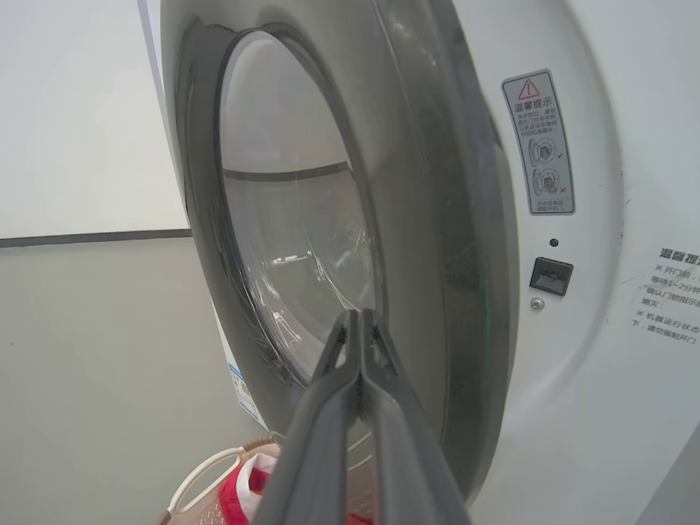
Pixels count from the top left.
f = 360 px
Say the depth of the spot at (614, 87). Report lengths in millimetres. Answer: Somewhere near 153 millimetres.
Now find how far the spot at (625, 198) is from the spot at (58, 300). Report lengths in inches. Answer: The distance is about 53.3 inches.
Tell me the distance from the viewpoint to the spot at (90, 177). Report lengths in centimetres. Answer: Depth: 124.4 centimetres.
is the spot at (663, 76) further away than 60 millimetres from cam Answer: yes
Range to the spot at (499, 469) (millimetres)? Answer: It's roughly 271 millimetres from the lens.
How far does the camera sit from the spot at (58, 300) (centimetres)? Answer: 105.3 centimetres.
